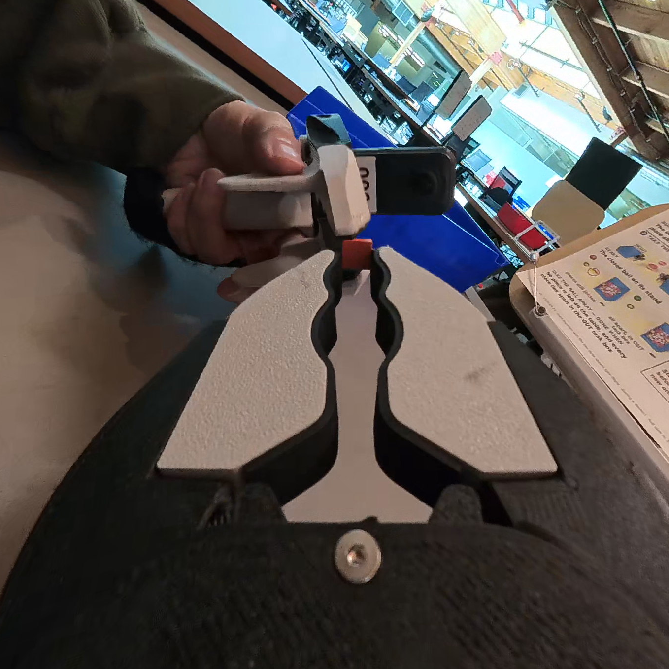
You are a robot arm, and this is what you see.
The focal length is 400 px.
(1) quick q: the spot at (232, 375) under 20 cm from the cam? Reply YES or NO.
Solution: YES
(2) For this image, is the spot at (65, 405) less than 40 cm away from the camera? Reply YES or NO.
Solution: YES
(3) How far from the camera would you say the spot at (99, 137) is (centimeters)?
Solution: 22.1 cm
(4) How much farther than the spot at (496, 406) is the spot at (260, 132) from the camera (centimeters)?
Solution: 12.1 cm
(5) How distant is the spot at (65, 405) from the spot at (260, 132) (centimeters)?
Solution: 15.1 cm
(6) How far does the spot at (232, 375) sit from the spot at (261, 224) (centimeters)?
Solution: 13.5 cm
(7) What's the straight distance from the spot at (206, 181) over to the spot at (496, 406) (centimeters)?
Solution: 18.0 cm
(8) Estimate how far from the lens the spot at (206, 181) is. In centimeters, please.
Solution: 19.6 cm
